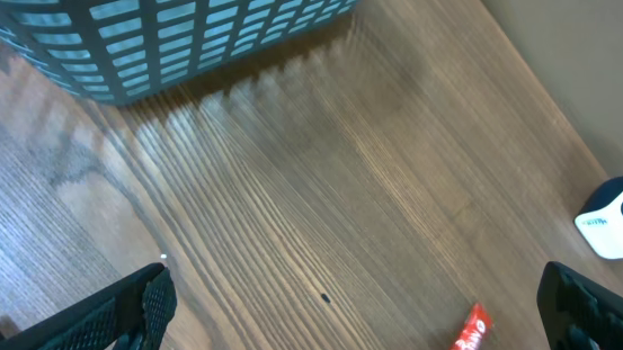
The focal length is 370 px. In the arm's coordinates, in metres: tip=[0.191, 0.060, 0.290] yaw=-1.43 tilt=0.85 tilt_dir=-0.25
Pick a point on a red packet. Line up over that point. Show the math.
Red packet: at (477, 325)
Going straight down, the gripper lands at: (232, 272)
Gap right in the picture ≈ 0.295 m
Gap up in the picture ≈ -0.061 m
Picture right, in the arm's axes = (cos(yaw), sin(yaw)) = (cos(-1.43), sin(-1.43)) = (0.140, -0.990)
Picture up, in the arm's axes = (-sin(yaw), cos(yaw)) = (0.990, 0.140)
Move = gap right · picture right + gap up · picture up = 0.295 · (0.140, -0.990) + (-0.061) · (0.990, 0.140) = (-0.019, -0.301) m
Goal = tip + move = (0.191, 0.060) + (-0.019, -0.301) = (0.172, -0.241) m
Distance to move = √((-0.019)² + (-0.301)²) = 0.302 m
Lined up to begin with (within 0.02 m)? 0.302 ≥ 0.02, so no
